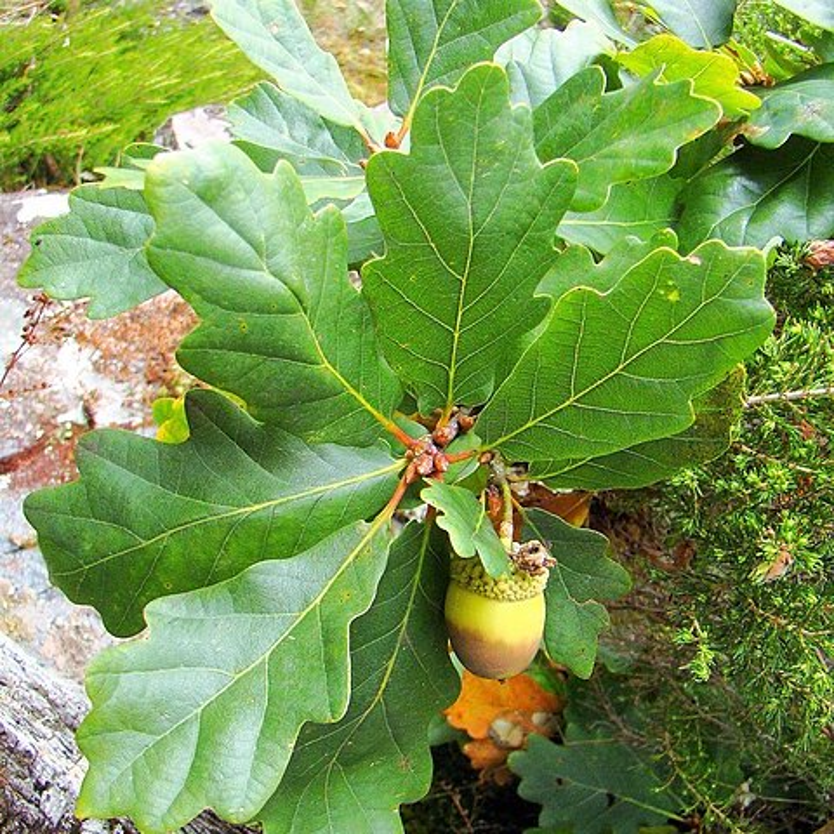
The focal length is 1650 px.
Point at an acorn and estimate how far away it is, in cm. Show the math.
Pixel: (494, 617)
Edge pixels: (478, 560), (504, 678)
Span in pixels = √((504 - 478)² + (678 - 560)²) = 121 px
Actual span ≈ 2.4 cm
Distance = focal length · actual span / span in pixels = 1650 · 2.4 / 121 = 32.7 cm
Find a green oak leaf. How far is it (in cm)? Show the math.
Pixel: (195, 506)
Edge pixels: (42, 544), (393, 461)
Span in pixels = √((393 - 42)² + (544 - 461)²) = 361 px
Actual span ≈ 7.2 cm
Distance = focal length · actual span / span in pixels = 1650 · 7.2 / 361 = 32.9 cm
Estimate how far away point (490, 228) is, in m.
0.30
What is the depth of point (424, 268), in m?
0.31
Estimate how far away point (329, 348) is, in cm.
31.1
